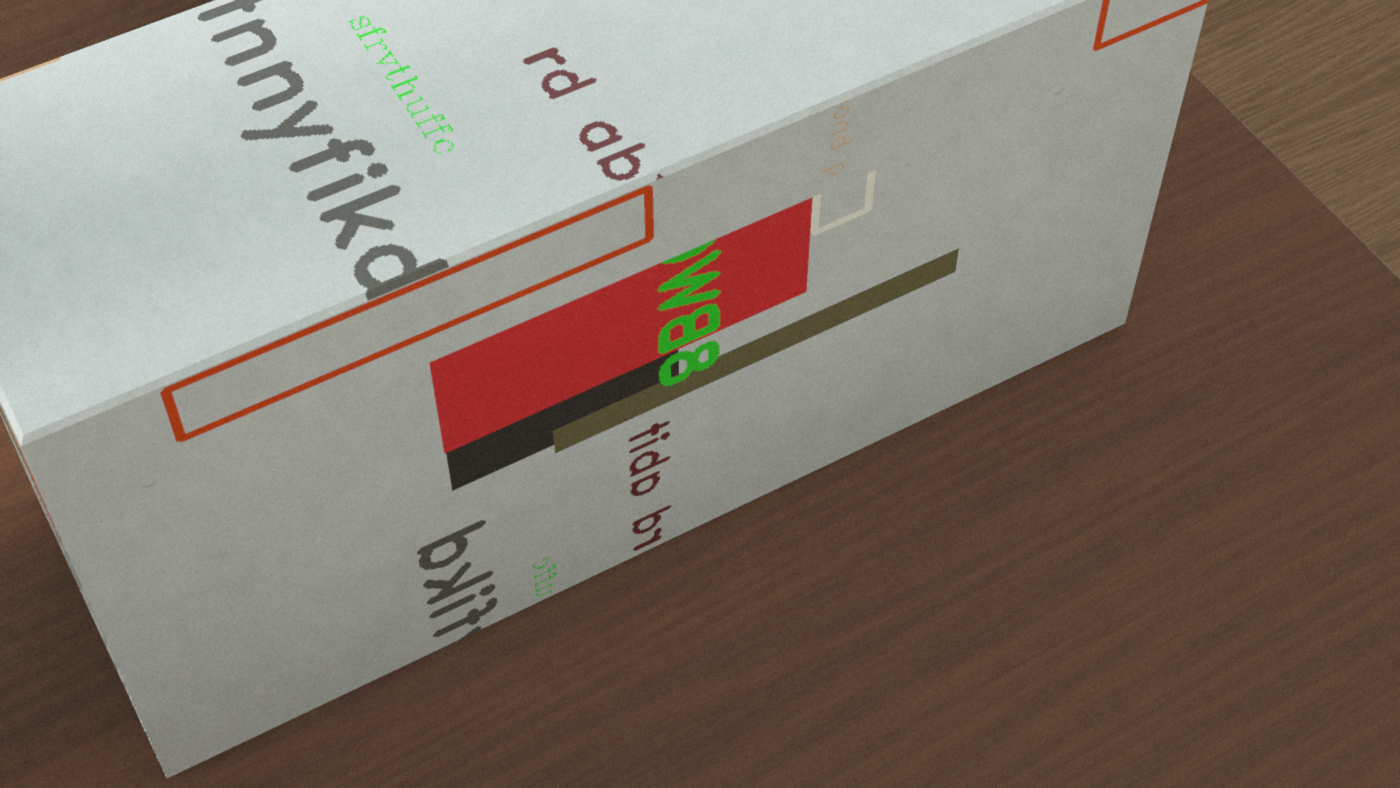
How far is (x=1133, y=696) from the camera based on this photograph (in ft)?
1.116

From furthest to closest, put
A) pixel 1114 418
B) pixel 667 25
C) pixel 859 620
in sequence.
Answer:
pixel 1114 418 → pixel 859 620 → pixel 667 25

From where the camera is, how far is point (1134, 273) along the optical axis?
14.62 inches

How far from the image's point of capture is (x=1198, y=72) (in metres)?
1.418

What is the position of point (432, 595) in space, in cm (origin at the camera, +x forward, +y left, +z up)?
(33.1, 4.1, -3.1)

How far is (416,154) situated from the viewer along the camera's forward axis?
28.6cm

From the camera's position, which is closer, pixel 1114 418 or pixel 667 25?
pixel 667 25

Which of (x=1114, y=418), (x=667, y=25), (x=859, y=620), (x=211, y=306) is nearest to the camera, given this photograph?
(x=211, y=306)

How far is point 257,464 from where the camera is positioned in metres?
0.285

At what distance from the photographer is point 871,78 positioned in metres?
0.295

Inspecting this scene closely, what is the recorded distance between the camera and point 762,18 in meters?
0.301

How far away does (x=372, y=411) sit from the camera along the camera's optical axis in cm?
29.0

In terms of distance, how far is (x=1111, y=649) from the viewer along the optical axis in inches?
13.59

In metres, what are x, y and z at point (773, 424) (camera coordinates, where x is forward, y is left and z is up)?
(0.346, -0.012, -0.005)

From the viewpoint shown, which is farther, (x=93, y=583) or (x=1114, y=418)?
(x=1114, y=418)

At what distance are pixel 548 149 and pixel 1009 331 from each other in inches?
4.24

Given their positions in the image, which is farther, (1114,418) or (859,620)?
(1114,418)

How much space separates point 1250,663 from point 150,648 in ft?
0.556

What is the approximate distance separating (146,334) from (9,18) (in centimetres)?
18.8

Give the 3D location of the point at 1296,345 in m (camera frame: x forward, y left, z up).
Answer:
(0.381, -0.105, 0.009)

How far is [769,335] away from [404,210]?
2.70 inches

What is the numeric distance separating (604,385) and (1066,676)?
0.090 meters
